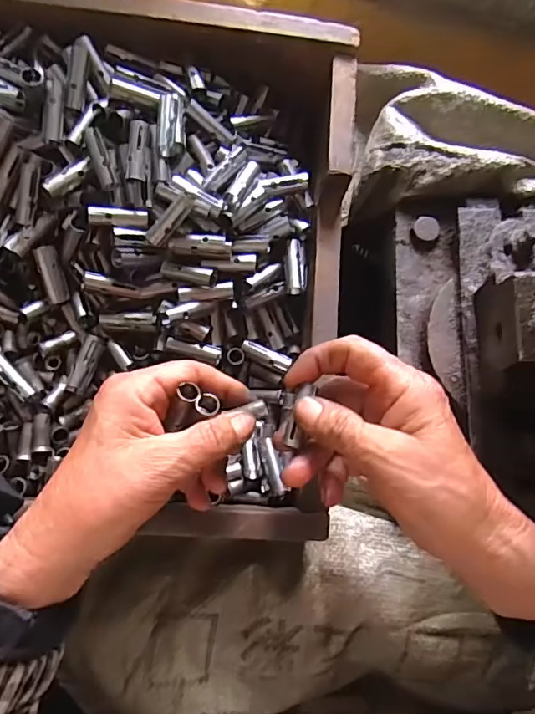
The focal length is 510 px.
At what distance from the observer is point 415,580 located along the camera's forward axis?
35.0 centimetres

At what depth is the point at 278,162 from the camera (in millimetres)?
363

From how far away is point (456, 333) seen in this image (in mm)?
352

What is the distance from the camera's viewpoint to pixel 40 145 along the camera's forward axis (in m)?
0.33

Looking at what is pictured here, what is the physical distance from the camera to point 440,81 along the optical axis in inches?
14.92

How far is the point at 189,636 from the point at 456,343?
26.7 centimetres

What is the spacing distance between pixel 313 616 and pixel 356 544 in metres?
0.06

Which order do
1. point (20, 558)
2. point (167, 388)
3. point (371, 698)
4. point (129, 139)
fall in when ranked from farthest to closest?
point (371, 698) → point (129, 139) → point (167, 388) → point (20, 558)

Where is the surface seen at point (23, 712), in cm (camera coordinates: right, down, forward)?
(-12.2, 17.8, 25.6)

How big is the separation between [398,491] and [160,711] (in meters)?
0.24

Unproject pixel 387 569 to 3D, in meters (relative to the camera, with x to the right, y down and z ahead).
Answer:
(0.081, 0.145, 0.349)

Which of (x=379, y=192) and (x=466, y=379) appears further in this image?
(x=379, y=192)

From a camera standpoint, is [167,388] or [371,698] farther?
[371,698]

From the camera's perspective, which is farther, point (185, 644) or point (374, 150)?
point (374, 150)

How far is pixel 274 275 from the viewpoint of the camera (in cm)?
35.7

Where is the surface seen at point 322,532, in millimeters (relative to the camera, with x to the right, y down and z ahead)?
(34, 107, 315)

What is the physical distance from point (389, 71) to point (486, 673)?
0.45 meters

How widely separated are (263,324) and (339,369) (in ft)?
0.33

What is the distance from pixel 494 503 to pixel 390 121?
287 mm

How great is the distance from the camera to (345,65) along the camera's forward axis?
1.140 ft

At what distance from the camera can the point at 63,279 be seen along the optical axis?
13.43 inches

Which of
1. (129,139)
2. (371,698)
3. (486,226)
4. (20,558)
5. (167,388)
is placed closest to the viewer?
(20,558)

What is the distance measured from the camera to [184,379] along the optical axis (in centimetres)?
27.2
